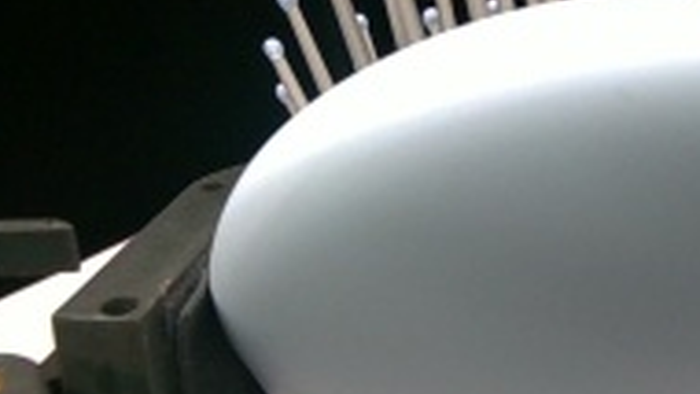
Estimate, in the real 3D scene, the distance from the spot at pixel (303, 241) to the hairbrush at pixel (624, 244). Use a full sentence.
Going straight from the spot at pixel (303, 241) to the hairbrush at pixel (624, 244) covers 2.6 centimetres.
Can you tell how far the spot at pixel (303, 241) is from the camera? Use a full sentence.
From the lens, the spot at pixel (303, 241) is about 6.8 centimetres away.
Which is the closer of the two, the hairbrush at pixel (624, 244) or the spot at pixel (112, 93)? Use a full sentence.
Of the hairbrush at pixel (624, 244) and the spot at pixel (112, 93), the lower depth value goes to the hairbrush at pixel (624, 244).
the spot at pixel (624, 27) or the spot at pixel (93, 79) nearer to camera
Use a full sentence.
Of the spot at pixel (624, 27) and the spot at pixel (93, 79), the shallower in depth is the spot at pixel (624, 27).
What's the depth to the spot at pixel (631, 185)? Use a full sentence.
From the look of it, the spot at pixel (631, 185) is 5.9 centimetres from the camera.
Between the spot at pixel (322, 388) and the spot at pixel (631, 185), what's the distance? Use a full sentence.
Measured in 3D, the distance from the spot at pixel (322, 388) to the spot at pixel (631, 185) is 3.6 centimetres.
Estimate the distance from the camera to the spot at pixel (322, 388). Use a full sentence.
Measured from the camera, the spot at pixel (322, 388) is 7.8 centimetres away.
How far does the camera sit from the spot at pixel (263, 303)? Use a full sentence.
Relative to the camera, the spot at pixel (263, 303) sits at a depth of 7.5 centimetres.
